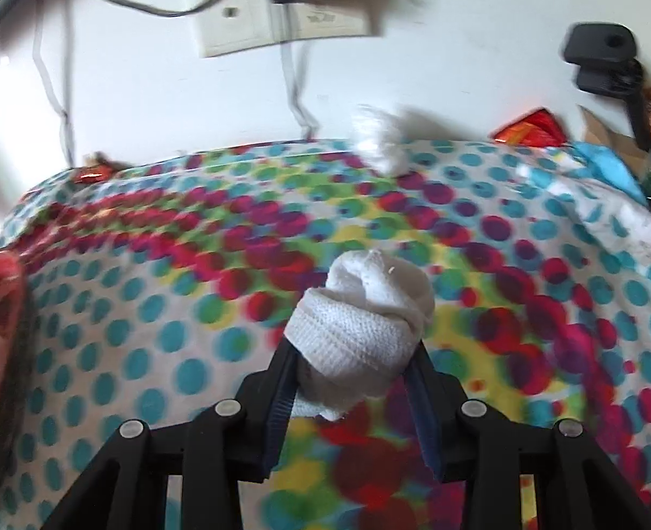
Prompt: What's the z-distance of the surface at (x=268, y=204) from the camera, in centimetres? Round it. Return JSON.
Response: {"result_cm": 28}

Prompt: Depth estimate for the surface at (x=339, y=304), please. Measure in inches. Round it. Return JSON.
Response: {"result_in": 4}

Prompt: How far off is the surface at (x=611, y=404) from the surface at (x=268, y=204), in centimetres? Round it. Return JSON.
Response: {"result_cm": 30}

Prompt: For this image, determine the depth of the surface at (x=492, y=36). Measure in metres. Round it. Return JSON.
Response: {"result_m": 0.23}

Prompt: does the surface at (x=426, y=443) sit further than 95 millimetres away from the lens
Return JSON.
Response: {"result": false}

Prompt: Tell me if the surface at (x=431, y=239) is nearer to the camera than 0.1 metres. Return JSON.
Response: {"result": false}

